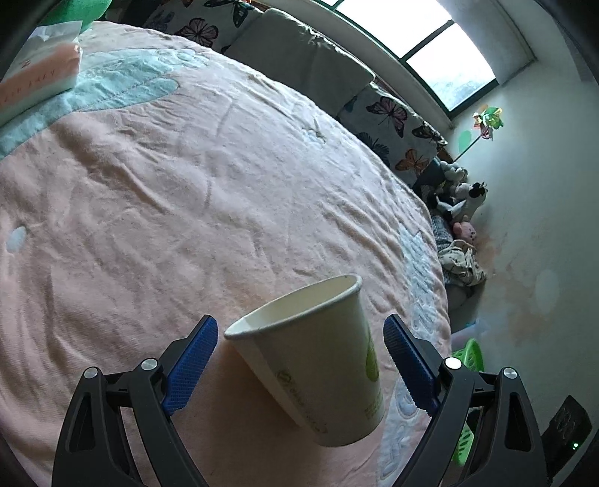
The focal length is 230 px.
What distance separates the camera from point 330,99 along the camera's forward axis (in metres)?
0.815

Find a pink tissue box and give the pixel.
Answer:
(37,79)

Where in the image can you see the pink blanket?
(187, 187)

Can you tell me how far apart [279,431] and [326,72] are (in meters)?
1.075

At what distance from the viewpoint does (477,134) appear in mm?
1019

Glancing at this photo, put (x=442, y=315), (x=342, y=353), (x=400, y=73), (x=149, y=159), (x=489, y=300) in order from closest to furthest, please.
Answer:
(x=342, y=353), (x=149, y=159), (x=442, y=315), (x=489, y=300), (x=400, y=73)

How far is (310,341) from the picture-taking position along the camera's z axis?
0.266 feet

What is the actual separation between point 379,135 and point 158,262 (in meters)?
1.062

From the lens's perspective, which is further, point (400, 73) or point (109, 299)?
point (400, 73)

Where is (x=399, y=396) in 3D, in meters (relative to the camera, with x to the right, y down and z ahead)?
(0.103, 0.144, 0.186)

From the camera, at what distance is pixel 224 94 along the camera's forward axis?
0.231 m

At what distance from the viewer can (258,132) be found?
0.757 ft

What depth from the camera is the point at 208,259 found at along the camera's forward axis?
0.458 ft

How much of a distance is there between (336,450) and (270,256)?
0.159 meters

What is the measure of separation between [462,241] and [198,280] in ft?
3.966

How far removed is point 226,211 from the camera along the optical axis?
16.3cm

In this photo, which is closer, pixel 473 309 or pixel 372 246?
pixel 372 246

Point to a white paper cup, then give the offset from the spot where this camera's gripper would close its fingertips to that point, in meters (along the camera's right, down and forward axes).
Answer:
[318, 367], offset (0.008, 0.009, -0.048)

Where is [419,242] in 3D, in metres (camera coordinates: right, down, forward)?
(0.213, -0.022, 0.370)

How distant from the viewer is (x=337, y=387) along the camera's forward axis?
0.085 metres
